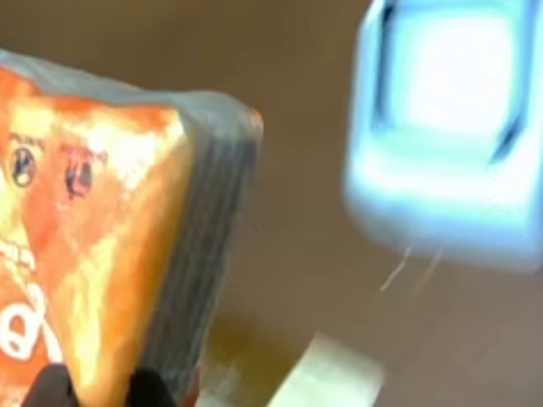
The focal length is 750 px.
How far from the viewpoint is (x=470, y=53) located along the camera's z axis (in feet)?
1.190

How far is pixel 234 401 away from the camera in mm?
428

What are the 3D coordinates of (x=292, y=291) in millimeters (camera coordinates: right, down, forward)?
(10, 51, 458)

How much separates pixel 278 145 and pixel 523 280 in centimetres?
17.3

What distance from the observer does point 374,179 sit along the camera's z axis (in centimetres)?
38.5

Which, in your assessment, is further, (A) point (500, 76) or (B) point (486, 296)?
(B) point (486, 296)

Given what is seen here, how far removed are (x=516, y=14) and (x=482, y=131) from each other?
0.176 ft

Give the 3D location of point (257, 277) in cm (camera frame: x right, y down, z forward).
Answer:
(-1.1, 4.5, 47.3)

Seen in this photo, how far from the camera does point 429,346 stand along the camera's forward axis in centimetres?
40.9

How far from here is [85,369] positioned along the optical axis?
0.084 meters

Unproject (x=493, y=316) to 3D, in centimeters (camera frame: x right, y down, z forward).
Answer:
(10.5, 5.4, 40.0)

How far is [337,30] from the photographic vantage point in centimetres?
51.4

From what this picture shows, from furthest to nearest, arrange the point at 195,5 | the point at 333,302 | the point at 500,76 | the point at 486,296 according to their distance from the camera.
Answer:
the point at 195,5 > the point at 333,302 > the point at 486,296 > the point at 500,76

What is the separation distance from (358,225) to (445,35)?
12.9 centimetres

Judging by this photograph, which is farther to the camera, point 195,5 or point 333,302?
point 195,5

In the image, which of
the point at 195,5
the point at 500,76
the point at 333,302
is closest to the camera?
the point at 500,76

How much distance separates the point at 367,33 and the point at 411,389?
181 mm

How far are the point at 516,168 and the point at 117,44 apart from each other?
38.6cm

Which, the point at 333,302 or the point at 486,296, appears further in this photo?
the point at 333,302

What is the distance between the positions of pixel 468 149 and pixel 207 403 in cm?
19.7

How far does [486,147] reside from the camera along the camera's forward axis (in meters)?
0.358

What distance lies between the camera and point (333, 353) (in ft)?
1.419

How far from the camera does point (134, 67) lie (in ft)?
1.993
